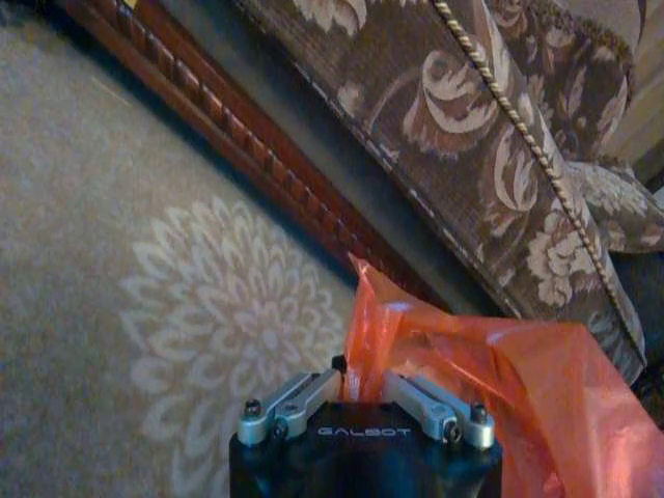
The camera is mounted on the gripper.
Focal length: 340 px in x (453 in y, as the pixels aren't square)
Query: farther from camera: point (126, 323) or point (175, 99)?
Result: point (175, 99)
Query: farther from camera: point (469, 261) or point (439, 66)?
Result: point (469, 261)
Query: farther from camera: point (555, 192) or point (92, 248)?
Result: point (555, 192)
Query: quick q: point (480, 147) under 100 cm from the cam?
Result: yes
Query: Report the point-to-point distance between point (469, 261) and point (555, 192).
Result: 16.7 cm
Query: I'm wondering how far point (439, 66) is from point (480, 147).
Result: 12.0 cm
